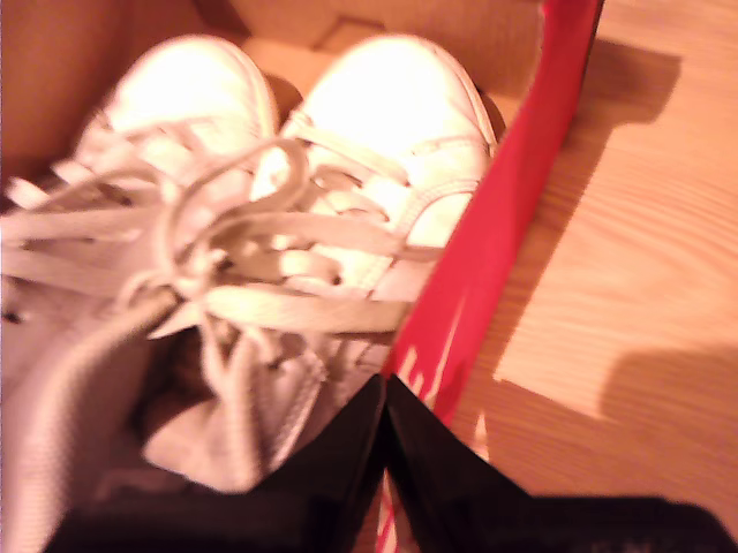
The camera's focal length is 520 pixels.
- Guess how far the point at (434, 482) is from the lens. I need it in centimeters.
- The camera is 8.2 cm from the point at (434, 482).
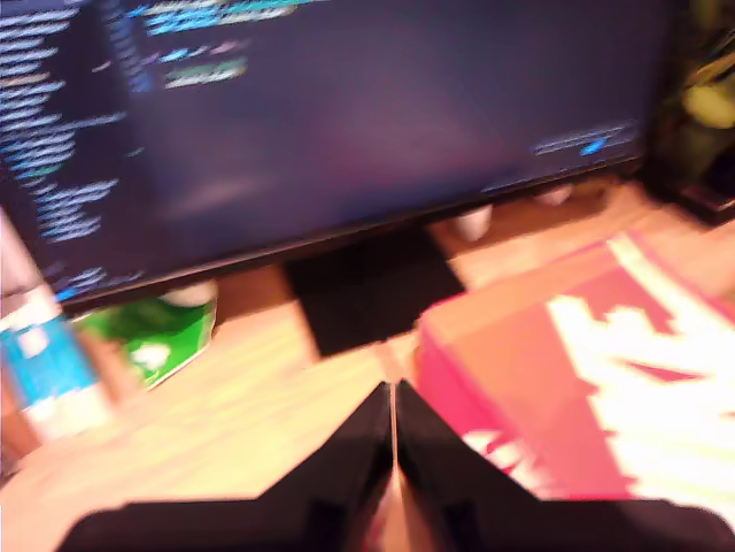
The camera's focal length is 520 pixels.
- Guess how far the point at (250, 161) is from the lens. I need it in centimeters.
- The camera is 37.8 cm from the point at (250, 161).
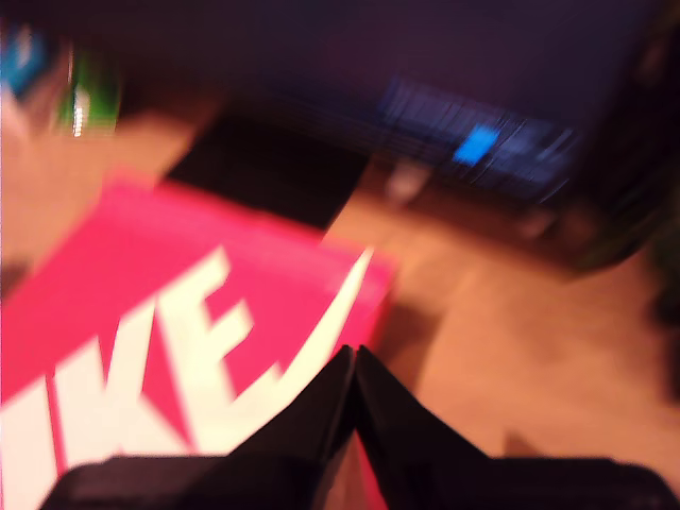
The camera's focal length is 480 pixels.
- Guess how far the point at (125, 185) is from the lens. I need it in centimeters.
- The camera is 34.2 cm from the point at (125, 185).
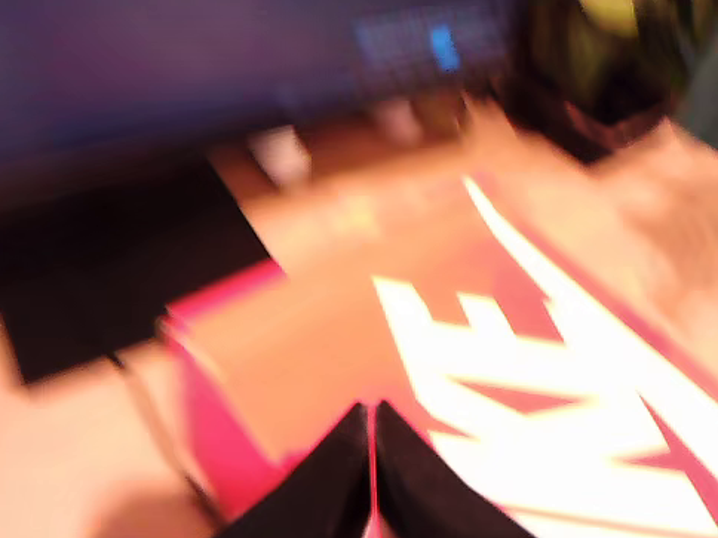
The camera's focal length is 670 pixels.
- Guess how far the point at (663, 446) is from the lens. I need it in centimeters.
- The camera is 31.1 cm from the point at (663, 446).
